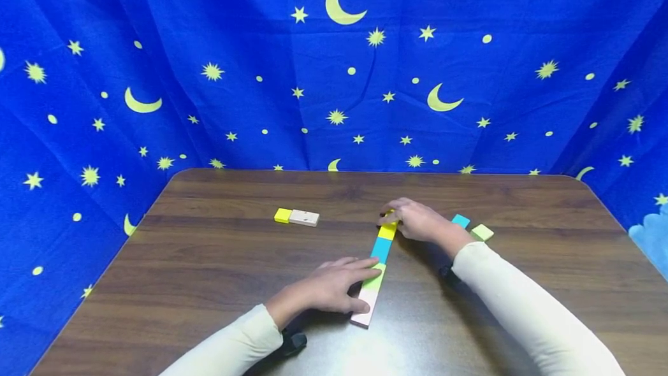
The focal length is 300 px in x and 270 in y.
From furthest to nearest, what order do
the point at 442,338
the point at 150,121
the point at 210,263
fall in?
the point at 150,121
the point at 210,263
the point at 442,338

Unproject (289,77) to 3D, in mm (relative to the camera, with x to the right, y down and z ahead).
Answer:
(-86, -241, 578)

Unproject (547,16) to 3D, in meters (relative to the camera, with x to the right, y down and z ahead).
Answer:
(0.348, -0.311, 0.486)

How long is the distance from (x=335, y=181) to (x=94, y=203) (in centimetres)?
48.1

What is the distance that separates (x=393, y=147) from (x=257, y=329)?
1.670 feet

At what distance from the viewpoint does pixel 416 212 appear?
0.543 m

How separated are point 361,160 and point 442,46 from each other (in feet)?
1.058

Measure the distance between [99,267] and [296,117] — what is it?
494mm

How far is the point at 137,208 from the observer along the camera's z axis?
2.153 ft

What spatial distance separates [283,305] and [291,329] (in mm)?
72

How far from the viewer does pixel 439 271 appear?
0.537 meters

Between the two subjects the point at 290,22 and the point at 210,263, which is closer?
the point at 290,22

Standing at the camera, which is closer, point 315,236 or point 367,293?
point 367,293

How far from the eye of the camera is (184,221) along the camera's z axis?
0.654 m

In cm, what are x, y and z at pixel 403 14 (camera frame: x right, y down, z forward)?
(11.9, -32.9, 50.4)

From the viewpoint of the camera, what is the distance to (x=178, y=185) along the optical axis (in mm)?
755

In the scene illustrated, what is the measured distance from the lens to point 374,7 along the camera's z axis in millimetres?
494

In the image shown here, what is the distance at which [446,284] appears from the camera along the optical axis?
531 mm

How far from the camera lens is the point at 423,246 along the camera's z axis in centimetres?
58.1

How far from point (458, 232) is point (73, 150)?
65.5cm

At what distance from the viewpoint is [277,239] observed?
0.613m

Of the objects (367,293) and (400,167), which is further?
(400,167)

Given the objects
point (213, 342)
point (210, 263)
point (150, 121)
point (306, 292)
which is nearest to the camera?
point (213, 342)
